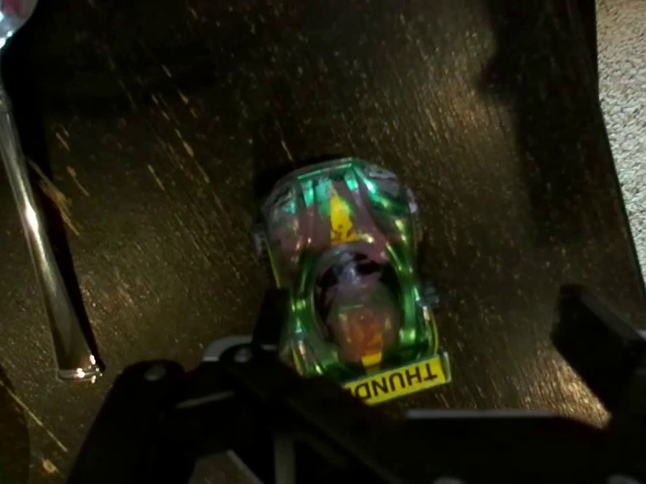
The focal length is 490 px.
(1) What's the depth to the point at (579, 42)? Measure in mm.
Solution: approx. 185 millimeters
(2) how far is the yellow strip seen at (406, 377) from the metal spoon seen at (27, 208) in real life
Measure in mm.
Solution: approx. 140 millimeters
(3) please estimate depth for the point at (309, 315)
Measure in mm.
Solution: approx. 158 millimeters
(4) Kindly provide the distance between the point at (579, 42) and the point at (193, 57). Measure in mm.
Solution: approx. 142 millimeters
